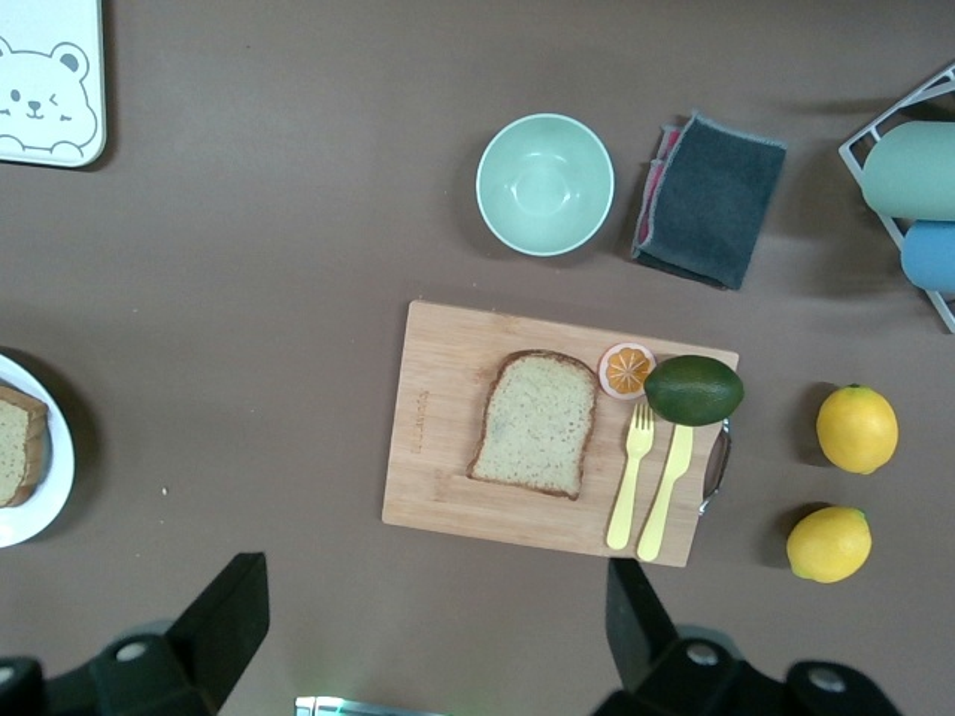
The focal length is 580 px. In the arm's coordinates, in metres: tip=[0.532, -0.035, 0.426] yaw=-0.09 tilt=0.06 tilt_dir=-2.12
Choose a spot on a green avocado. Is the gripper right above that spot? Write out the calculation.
Green avocado: at (694, 391)
Going straight down, the gripper lands at: (477, 348)
Gap right in the picture: about 0.194 m
Gap up in the picture: about -0.032 m
Picture right, in the arm's axes = (cos(yaw), sin(yaw)) = (cos(-0.09), sin(-0.09)) = (0.996, -0.090)
Picture up, in the arm's axes = (-sin(yaw), cos(yaw)) = (0.090, 0.996)
Move = gap right * picture right + gap up * picture up = 0.194 * (0.996, -0.090) + (-0.032) * (0.090, 0.996) = (0.190, -0.049) m
Target = tip + move = (0.532, -0.035) + (0.190, -0.049) = (0.722, -0.084) m
Distance to move = sqrt(0.190^2 + (-0.049)^2) = 0.196 m
Lined up (within 0.02 m)? 0.196 >= 0.02, so no
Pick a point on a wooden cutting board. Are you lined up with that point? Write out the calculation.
Wooden cutting board: at (455, 346)
Going straight down, the gripper lands at: (477, 348)
Gap right in the picture: about -0.021 m
Gap up in the picture: about 0.002 m
Picture right, in the arm's axes = (cos(yaw), sin(yaw)) = (cos(-0.09), sin(-0.09)) = (0.996, -0.090)
Picture up, in the arm's axes = (-sin(yaw), cos(yaw)) = (0.090, 0.996)
Move = gap right * picture right + gap up * picture up = -0.021 * (0.996, -0.090) + 0.002 * (0.090, 0.996) = (-0.021, 0.004) m
Target = tip + move = (0.532, -0.035) + (-0.021, 0.004) = (0.511, -0.031) m
Distance to move = sqrt((-0.021)^2 + 0.004^2) = 0.021 m
Lined up (within 0.02 m)? 0.021 >= 0.02, so no
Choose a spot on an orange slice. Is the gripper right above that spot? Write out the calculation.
Orange slice: at (628, 364)
Going straight down, the gripper lands at: (477, 348)
Gap right in the picture: about 0.148 m
Gap up in the picture: about -0.017 m
Picture right, in the arm's axes = (cos(yaw), sin(yaw)) = (cos(-0.09), sin(-0.09)) = (0.996, -0.090)
Picture up, in the arm's axes = (-sin(yaw), cos(yaw)) = (0.090, 0.996)
Move = gap right * picture right + gap up * picture up = 0.148 * (0.996, -0.090) + (-0.017) * (0.090, 0.996) = (0.146, -0.030) m
Target = tip + move = (0.532, -0.035) + (0.146, -0.030) = (0.678, -0.065) m
Distance to move = sqrt(0.146^2 + (-0.030)^2) = 0.149 m
Lined up (within 0.02 m)? 0.149 >= 0.02, so no
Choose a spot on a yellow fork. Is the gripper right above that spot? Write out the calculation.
Yellow fork: at (642, 424)
Going straight down, the gripper lands at: (477, 348)
Gap right in the picture: about 0.163 m
Gap up in the picture: about -0.077 m
Picture right, in the arm's axes = (cos(yaw), sin(yaw)) = (cos(-0.09), sin(-0.09)) = (0.996, -0.090)
Picture up, in the arm's axes = (-sin(yaw), cos(yaw)) = (0.090, 0.996)
Move = gap right * picture right + gap up * picture up = 0.163 * (0.996, -0.090) + (-0.077) * (0.090, 0.996) = (0.155, -0.091) m
Target = tip + move = (0.532, -0.035) + (0.155, -0.091) = (0.687, -0.126) m
Distance to move = sqrt(0.155^2 + (-0.091)^2) = 0.180 m
Lined up (within 0.02 m)? 0.180 >= 0.02, so no
